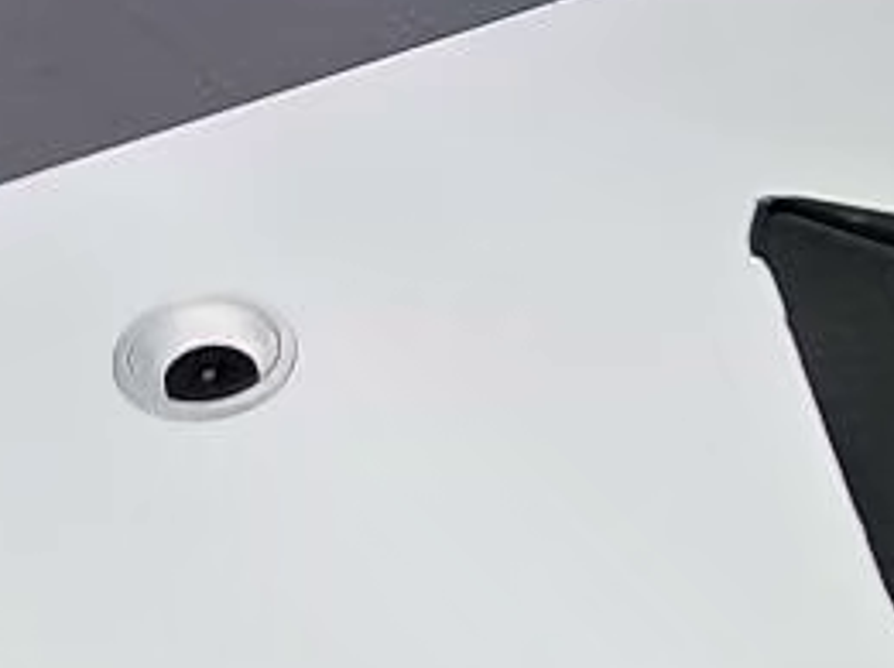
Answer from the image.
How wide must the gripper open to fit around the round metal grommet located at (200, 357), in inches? 2.5 in
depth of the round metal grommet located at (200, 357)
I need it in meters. 0.364 m
